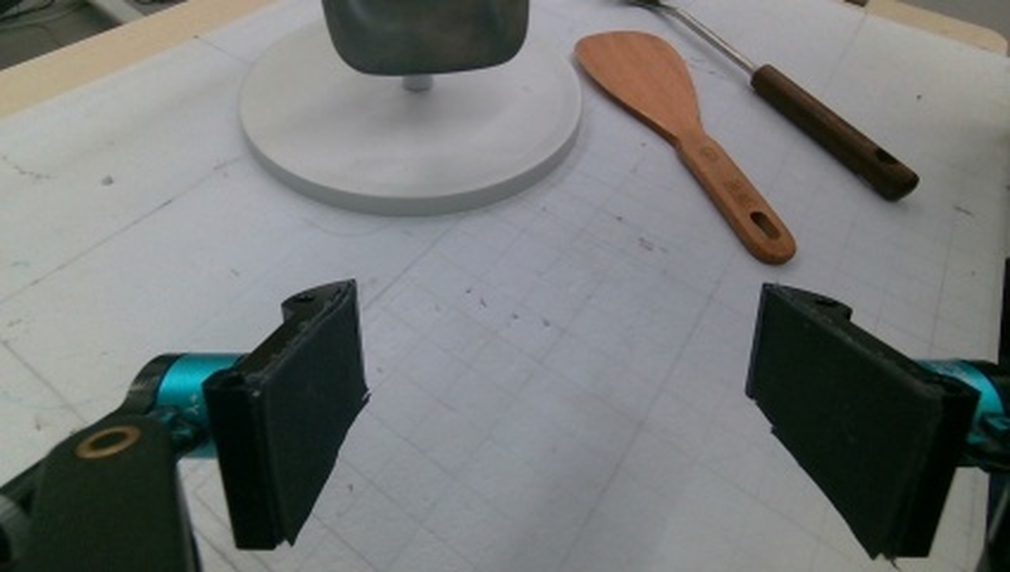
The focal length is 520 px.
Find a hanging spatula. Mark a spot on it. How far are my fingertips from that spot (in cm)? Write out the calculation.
Where the fingertips would meet: at (549, 320), depth ≈ 11.4 cm
Hanging spatula: at (425, 34), depth ≈ 23.5 cm
Ahead = object depth − fingertip depth = 23.5 − 11.4 = 12.1 cm
Right of the fingertips ≈ -4.6 cm
Down from the fingertips ≈ -12.2 cm
Total distance = √(ahead² + right² + down²) = √(12.1² + (-4.6)² + (-12.2)²) = 17.8 cm
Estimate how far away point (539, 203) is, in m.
0.279
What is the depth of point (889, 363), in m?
0.071
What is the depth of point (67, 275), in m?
0.233
